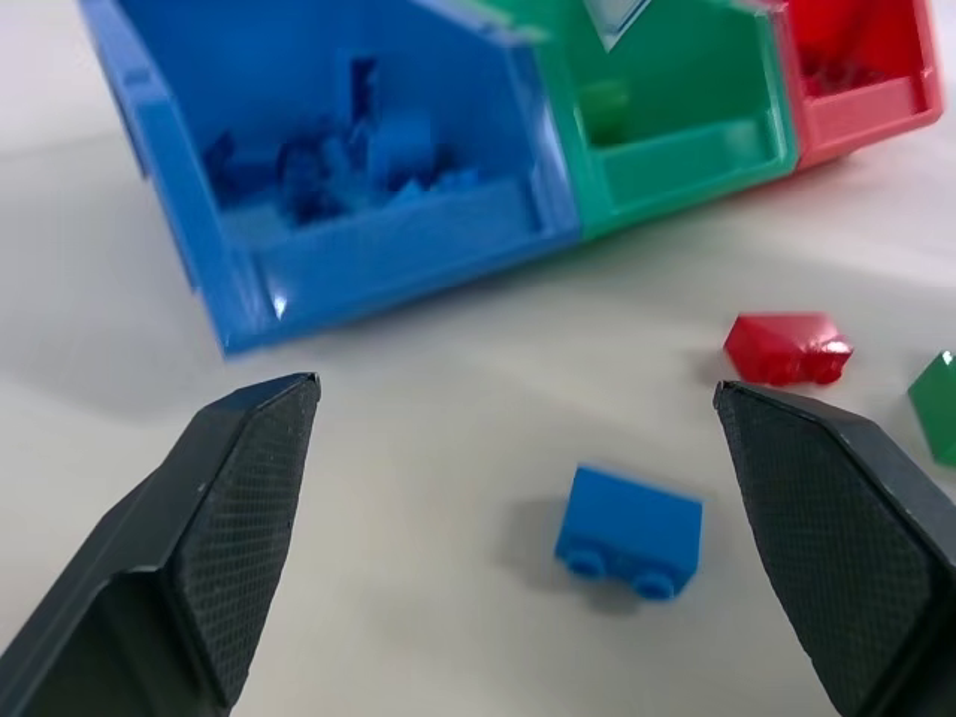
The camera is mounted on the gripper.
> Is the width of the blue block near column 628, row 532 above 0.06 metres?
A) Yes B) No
B) No
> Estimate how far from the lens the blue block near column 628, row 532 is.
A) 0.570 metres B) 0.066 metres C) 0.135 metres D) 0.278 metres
C) 0.135 metres
